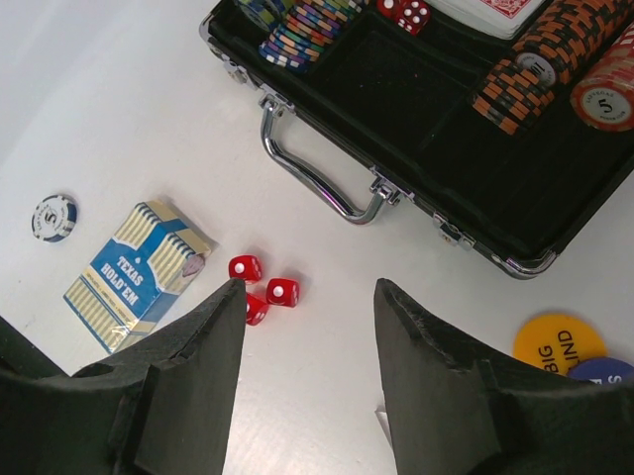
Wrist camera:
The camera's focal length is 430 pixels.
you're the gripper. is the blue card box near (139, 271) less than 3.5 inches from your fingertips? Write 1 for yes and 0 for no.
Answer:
0
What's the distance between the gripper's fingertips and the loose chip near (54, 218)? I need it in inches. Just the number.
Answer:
11.9
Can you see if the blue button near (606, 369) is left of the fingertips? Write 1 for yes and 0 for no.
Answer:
0
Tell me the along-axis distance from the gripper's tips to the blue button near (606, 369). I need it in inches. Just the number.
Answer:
0.3
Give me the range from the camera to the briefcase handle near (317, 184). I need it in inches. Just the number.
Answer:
11.8
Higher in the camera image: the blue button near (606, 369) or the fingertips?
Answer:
the fingertips
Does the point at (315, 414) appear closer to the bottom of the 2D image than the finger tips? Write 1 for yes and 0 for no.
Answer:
1
